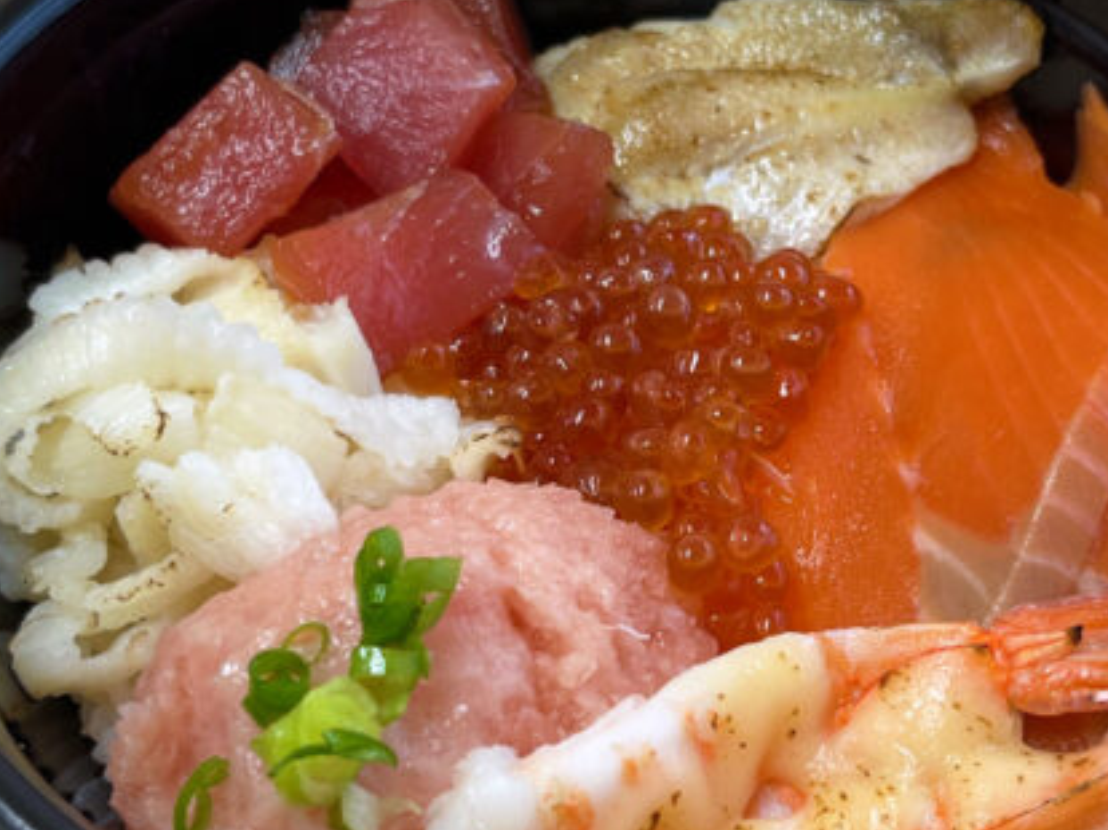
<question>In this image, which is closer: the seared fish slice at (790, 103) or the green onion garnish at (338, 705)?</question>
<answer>The green onion garnish</answer>
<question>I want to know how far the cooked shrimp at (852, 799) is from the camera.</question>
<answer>261 mm</answer>
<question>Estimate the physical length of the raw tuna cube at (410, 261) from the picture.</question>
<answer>28 mm</answer>
